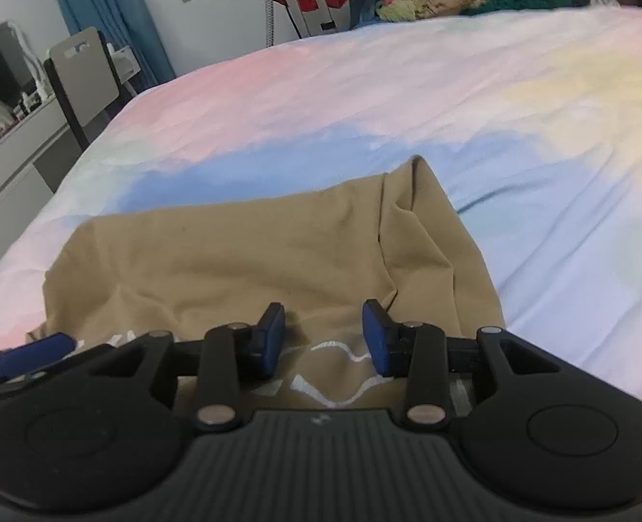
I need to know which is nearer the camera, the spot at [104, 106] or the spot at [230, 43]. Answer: the spot at [104, 106]
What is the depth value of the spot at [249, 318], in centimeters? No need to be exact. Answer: 15 centimetres
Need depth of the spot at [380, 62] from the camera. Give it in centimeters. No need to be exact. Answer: 38 centimetres
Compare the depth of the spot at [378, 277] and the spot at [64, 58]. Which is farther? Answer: the spot at [64, 58]
